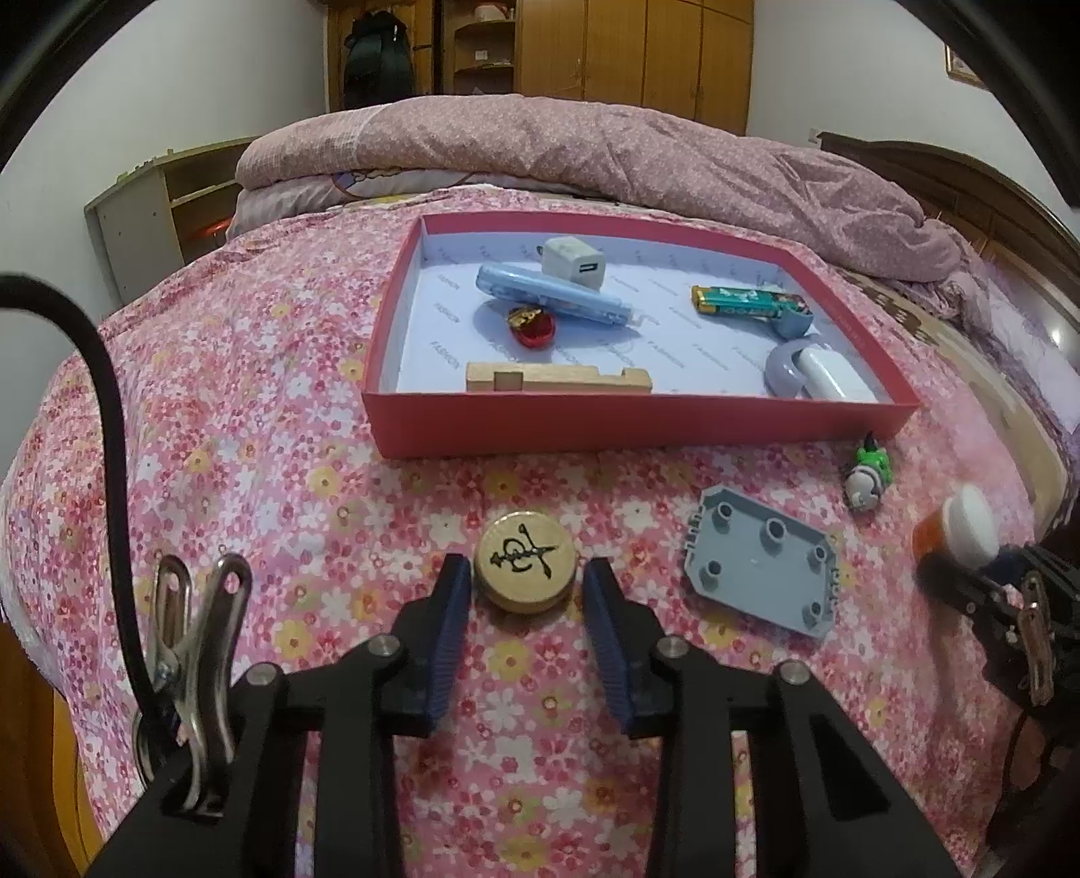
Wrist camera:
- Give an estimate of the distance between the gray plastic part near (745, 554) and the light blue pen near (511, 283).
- I'd say 15.1 centimeters.
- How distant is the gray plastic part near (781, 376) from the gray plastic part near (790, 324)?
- I'd say 5.5 centimeters.
